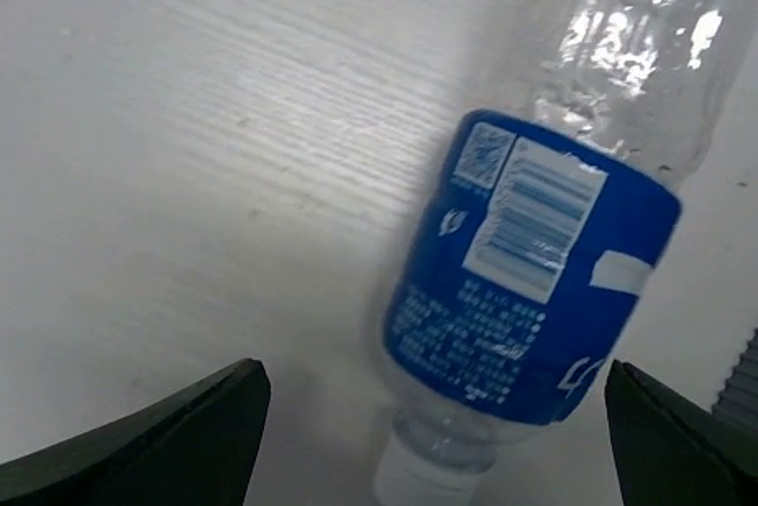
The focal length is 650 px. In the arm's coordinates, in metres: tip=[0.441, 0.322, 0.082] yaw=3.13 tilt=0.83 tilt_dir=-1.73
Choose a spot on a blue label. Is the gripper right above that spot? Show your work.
Blue label: pixel (529, 299)
Spot straight below the gripper: (431, 371)
Gap right in the image ≈ 0.022 m
Gap up in the image ≈ 0.018 m
Image right, in the arm's axes = (cos(yaw), sin(yaw)) = (cos(3.13), sin(3.13)) = (-1.000, 0.012)
Image up, in the arm's axes = (-sin(yaw), cos(yaw)) = (-0.012, -1.000)
Move = gap right * image right + gap up * image up = 0.022 * (-1.000, 0.012) + 0.018 * (-0.012, -1.000) = (-0.022, -0.018) m
Target = tip + move = (0.441, 0.322) + (-0.022, -0.018) = (0.419, 0.304) m
Distance to move = sqrt((-0.022)^2 + (-0.018)^2) = 0.028 m
Lined up (within 0.02 m)? 0.028 >= 0.02, so no
